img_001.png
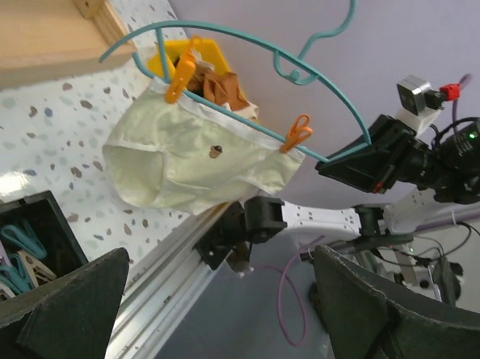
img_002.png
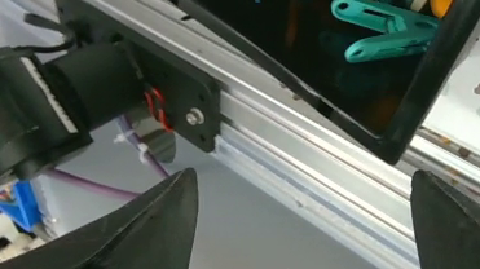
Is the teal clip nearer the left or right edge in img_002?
Right.
